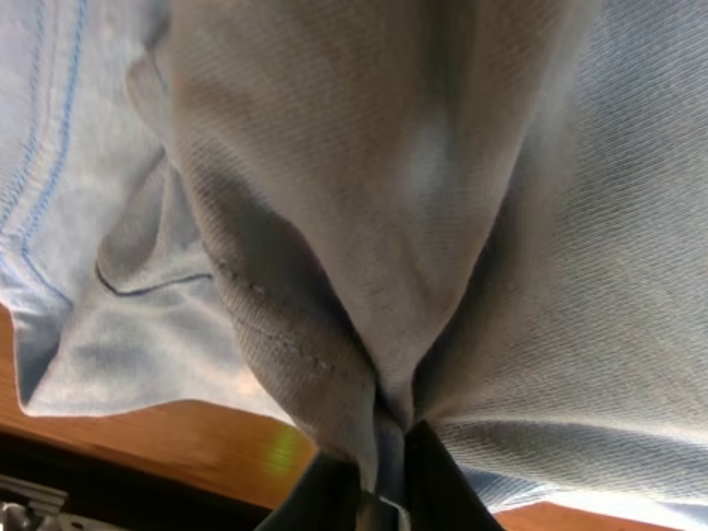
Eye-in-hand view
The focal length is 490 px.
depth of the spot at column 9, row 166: 0.131 meters.
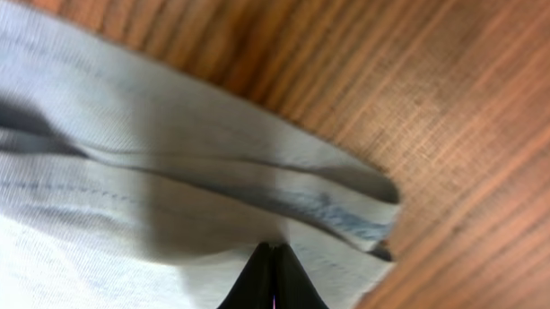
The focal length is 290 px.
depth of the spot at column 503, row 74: 0.080 meters.
